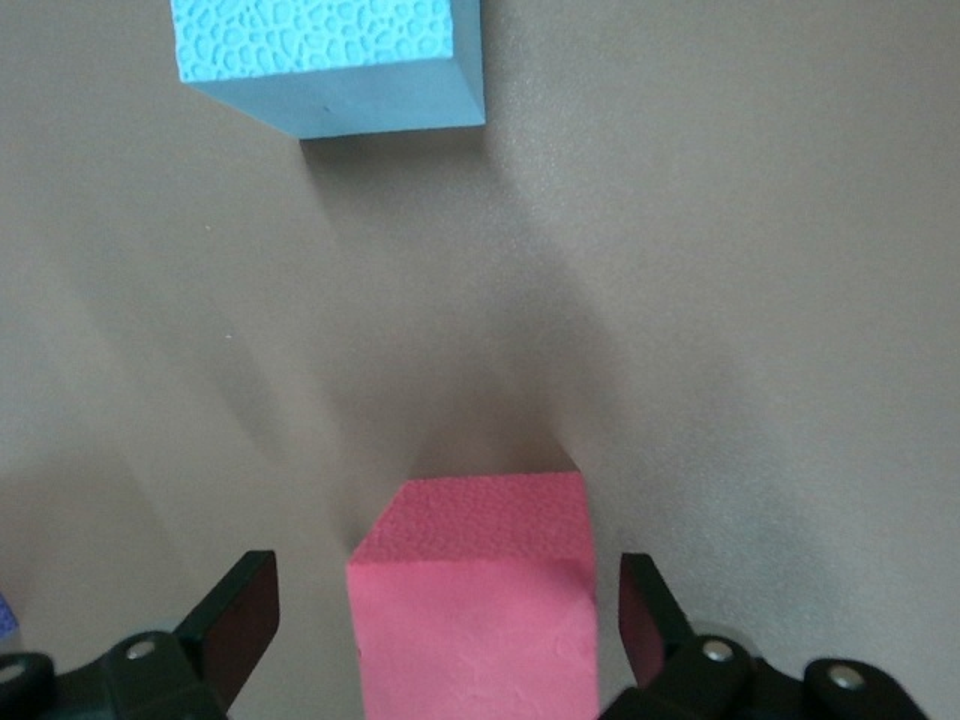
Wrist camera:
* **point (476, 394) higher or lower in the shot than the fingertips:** higher
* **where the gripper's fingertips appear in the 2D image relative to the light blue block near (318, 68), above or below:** below
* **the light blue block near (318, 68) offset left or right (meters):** left: 0.024
